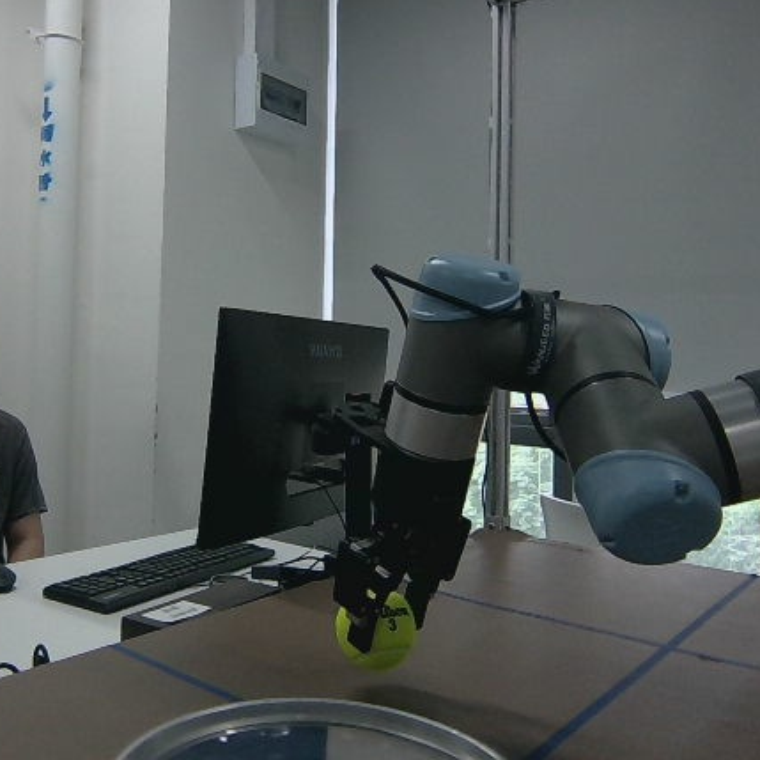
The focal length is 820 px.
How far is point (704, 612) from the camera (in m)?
0.947
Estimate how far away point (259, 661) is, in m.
0.761
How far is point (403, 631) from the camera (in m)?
0.681
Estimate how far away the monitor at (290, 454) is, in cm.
119.4
